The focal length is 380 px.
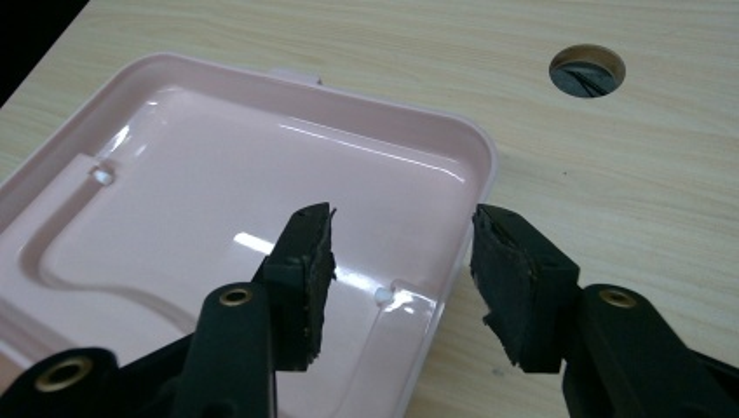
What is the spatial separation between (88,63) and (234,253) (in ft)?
1.209

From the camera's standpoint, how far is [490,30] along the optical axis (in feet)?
0.991

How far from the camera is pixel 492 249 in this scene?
89 millimetres

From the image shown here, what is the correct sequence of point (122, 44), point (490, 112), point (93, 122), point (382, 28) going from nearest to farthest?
point (93, 122) → point (490, 112) → point (382, 28) → point (122, 44)

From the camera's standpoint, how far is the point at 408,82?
0.299 m

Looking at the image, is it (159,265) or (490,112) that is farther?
(490,112)

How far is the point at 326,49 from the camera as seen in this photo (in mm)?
334

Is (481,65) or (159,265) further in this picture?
(481,65)

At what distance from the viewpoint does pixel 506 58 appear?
288 mm

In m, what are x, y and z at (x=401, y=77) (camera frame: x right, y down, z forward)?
(0.026, -0.105, 0.303)

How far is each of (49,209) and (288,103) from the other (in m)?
0.133

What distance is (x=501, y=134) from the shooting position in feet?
0.867

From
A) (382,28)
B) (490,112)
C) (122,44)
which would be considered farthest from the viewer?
(122,44)

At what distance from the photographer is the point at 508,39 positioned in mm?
295

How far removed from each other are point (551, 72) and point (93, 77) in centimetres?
44.0

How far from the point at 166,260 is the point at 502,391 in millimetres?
189

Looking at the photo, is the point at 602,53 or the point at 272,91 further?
the point at 602,53

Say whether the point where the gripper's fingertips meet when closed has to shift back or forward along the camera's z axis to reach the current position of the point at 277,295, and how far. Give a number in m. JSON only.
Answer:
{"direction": "back", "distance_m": 0.039}

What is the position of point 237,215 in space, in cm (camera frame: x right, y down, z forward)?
(-6.7, 0.3, 19.3)

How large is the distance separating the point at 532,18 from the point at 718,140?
0.153m

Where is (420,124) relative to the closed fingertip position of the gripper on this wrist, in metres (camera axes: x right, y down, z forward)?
(0.015, -0.045, 0.060)

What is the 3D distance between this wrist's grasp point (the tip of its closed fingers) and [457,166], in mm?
82

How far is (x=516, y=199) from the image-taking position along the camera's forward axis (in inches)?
9.61

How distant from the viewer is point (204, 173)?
205 millimetres

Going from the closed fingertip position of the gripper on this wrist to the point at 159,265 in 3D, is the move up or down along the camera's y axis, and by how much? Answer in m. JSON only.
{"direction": "down", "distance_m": 0.022}

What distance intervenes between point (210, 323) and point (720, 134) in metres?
0.302

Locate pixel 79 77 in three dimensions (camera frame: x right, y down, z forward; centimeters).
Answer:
(-30.7, -13.9, 39.8)
